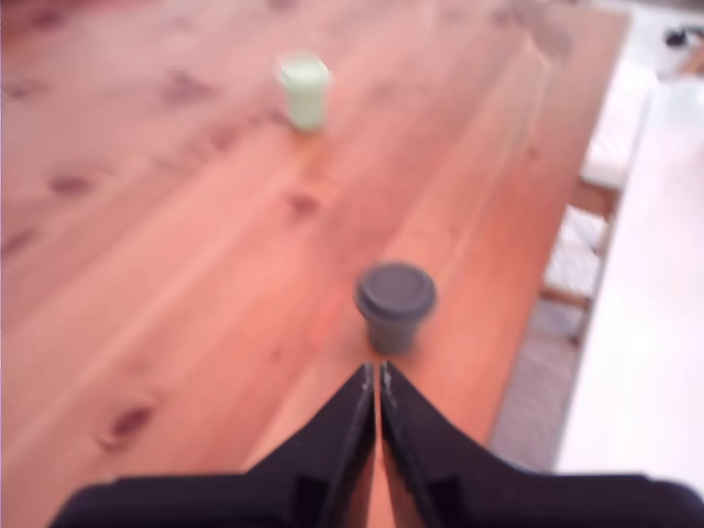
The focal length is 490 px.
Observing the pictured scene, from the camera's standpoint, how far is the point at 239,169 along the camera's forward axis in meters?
0.349

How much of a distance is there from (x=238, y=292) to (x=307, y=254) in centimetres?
4.6

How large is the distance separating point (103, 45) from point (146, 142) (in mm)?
184

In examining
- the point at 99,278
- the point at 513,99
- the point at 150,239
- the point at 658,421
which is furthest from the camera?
the point at 513,99

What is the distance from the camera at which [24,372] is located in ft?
0.782

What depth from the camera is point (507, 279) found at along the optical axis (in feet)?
0.922

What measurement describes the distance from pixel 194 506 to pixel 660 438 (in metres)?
0.226

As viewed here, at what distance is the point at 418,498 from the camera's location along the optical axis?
0.075m

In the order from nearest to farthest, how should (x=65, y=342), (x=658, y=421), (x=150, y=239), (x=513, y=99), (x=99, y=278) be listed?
(x=658, y=421)
(x=65, y=342)
(x=99, y=278)
(x=150, y=239)
(x=513, y=99)

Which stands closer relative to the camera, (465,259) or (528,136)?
(465,259)

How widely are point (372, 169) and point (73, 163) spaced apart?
210 mm

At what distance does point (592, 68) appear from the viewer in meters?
0.455

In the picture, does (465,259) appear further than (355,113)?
No

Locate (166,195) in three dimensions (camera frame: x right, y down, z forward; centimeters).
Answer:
(-12.4, -4.8, 32.8)

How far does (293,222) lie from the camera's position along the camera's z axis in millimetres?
312

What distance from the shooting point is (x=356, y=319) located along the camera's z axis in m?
0.262

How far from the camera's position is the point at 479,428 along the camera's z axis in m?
0.222

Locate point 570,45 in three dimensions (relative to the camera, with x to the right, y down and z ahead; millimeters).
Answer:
(210, -218, 487)

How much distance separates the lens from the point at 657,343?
249 millimetres

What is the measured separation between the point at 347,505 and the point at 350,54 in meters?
0.462

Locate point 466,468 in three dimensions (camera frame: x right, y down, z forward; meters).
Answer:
(0.017, 0.031, 0.077)

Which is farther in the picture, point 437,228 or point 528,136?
point 528,136

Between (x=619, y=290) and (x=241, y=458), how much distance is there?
0.213m
